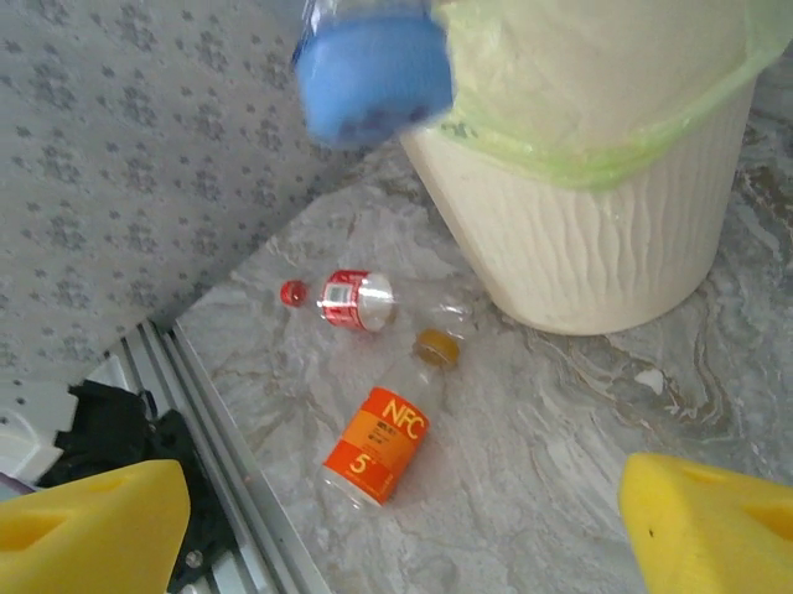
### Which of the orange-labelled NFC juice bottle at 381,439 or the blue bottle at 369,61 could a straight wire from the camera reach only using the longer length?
the orange-labelled NFC juice bottle

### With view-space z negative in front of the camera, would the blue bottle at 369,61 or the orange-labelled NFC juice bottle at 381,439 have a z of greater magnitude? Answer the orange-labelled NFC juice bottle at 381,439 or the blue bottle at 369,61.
the orange-labelled NFC juice bottle

